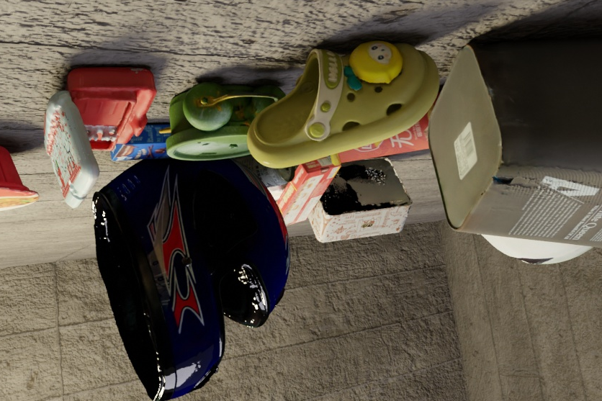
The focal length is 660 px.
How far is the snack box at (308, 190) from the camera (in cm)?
110.4
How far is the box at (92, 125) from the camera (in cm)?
63.5
